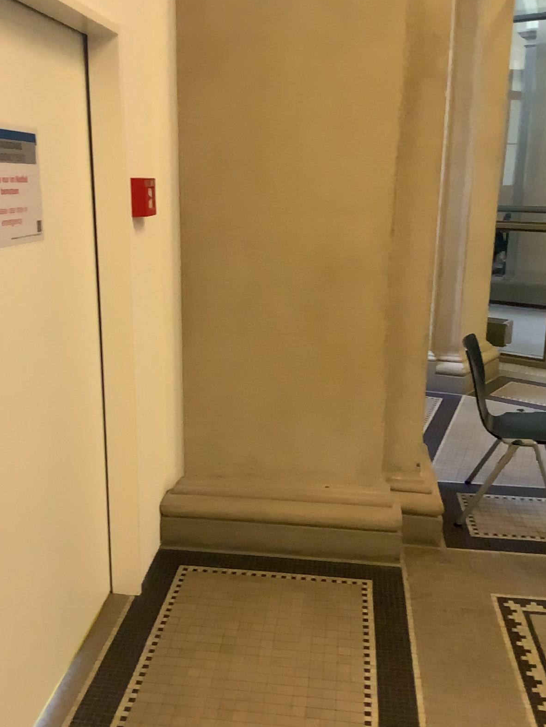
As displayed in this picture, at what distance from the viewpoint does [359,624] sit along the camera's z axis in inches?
105

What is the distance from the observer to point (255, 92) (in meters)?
2.76

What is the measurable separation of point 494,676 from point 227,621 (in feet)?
3.00

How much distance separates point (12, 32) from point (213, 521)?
2.05 metres

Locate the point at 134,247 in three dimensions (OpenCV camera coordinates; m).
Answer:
(-0.52, -0.44, 2.75)

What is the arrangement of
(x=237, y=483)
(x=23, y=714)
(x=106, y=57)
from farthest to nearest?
(x=237, y=483) > (x=106, y=57) > (x=23, y=714)

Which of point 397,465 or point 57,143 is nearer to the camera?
point 57,143

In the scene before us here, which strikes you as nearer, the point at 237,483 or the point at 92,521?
the point at 92,521

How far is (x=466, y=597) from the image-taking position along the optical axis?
2830 mm

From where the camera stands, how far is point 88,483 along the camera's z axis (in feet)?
8.49

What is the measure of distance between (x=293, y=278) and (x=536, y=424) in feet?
4.25

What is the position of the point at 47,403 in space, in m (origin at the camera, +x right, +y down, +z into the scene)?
(-0.66, 0.12, 2.15)

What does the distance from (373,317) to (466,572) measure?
1.10 m

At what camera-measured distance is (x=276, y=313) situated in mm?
2976

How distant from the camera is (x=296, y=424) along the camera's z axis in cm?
308

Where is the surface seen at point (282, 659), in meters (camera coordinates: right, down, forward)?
(0.03, 0.98, 2.46)

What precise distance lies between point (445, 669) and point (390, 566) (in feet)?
2.08

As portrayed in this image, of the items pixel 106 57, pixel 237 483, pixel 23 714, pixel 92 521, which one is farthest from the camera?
pixel 237 483

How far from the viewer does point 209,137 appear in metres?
2.83

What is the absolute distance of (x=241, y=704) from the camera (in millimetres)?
2250

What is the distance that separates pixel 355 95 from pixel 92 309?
1255 millimetres

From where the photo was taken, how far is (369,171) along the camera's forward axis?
9.15 ft
